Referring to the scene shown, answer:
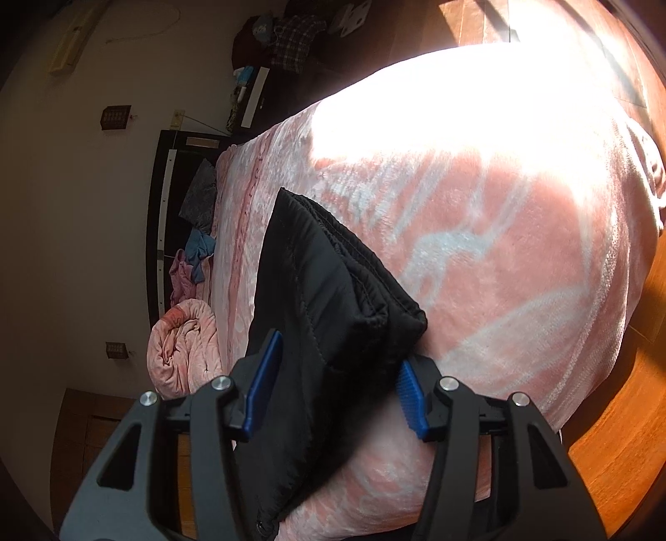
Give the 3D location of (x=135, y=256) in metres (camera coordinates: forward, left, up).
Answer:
(1.632, 1.644, 0.133)

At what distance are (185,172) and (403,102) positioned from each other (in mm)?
1916

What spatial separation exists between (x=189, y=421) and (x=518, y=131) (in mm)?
160

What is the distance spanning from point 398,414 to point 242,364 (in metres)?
0.078

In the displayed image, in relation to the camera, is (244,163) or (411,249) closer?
(411,249)

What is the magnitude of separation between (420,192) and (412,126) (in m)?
0.046

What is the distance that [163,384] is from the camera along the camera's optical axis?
837mm

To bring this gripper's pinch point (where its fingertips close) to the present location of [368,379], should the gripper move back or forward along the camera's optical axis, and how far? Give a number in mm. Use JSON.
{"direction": "back", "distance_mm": 20}

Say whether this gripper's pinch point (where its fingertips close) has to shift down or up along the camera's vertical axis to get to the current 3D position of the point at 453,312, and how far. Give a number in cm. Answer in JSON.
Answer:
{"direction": "up", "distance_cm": 2.1}

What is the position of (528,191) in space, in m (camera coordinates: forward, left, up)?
(0.069, -0.070, 0.030)

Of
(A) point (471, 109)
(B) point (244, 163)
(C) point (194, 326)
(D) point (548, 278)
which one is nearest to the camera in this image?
(D) point (548, 278)

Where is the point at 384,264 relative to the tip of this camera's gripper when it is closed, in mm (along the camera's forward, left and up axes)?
(0, -25, 40)

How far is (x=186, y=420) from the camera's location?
6.1cm

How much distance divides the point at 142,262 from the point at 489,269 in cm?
229.8

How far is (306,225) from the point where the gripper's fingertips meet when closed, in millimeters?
74

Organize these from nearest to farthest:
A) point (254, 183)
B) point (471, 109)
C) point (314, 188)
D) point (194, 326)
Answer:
point (471, 109) < point (314, 188) < point (254, 183) < point (194, 326)

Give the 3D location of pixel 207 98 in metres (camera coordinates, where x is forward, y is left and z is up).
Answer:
(1.398, 0.951, 1.305)

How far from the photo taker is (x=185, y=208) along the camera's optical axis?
1581 mm

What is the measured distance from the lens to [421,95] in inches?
4.70

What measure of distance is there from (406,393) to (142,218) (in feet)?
7.137

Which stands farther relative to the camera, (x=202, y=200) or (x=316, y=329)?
(x=202, y=200)

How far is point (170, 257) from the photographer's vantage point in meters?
1.741

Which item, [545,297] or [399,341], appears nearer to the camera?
[545,297]

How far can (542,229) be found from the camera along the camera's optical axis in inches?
2.59

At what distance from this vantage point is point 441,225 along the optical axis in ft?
0.334

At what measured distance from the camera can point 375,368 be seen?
0.104 meters

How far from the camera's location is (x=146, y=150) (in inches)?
53.82
